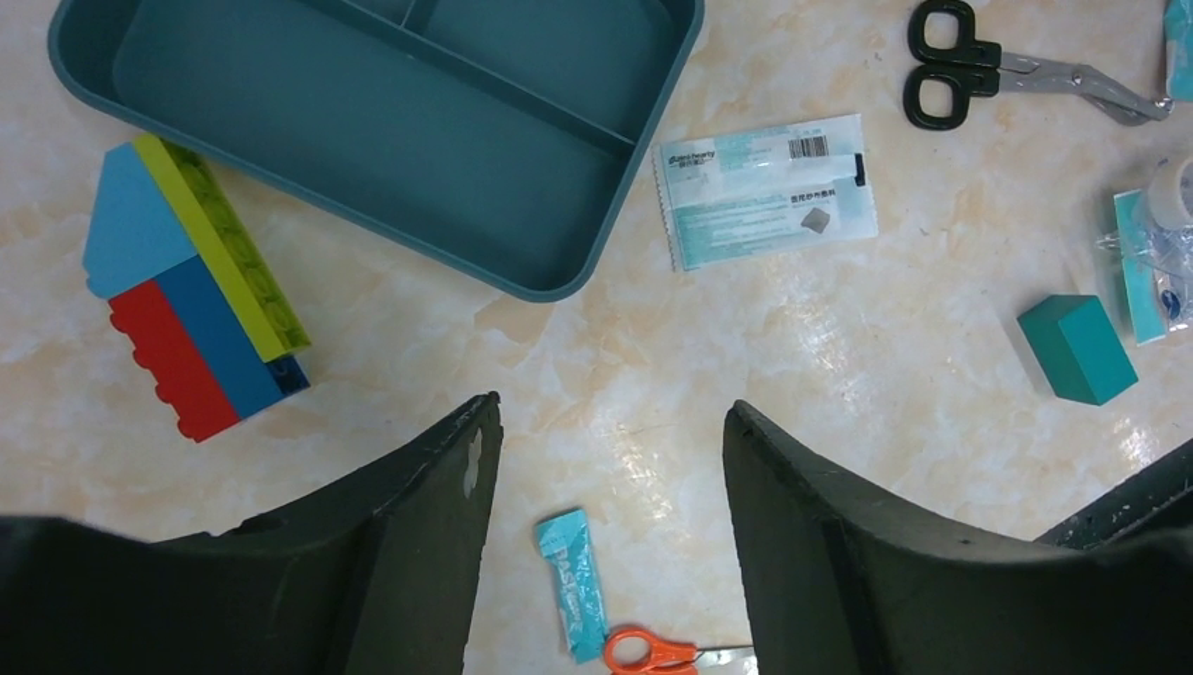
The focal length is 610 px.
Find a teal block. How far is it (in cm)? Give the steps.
Location: (1076, 349)
Edges: (1051, 295), (1104, 402)
Apparent size = √((1104 − 1051)² + (402 − 295)²) = 119 px
Real size ≈ 5.7 cm
Depth = focal length × real size / apparent size = 610 × 5.7 / 119 = 29.2 cm
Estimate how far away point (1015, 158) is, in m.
0.305
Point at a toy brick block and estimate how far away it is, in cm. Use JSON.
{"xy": [189, 303], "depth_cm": 23.2}
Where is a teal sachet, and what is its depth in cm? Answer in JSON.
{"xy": [573, 584], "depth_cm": 28.6}
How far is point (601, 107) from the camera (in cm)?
27.5
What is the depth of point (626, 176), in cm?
24.8
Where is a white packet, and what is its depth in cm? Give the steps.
Location: (767, 191)
Edges: (662, 209), (867, 173)
Apparent size = √((867 − 662)² + (209 − 173)²) = 208 px
Real size ≈ 10.3 cm
Depth = focal length × real size / apparent size = 610 × 10.3 / 208 = 30.2 cm
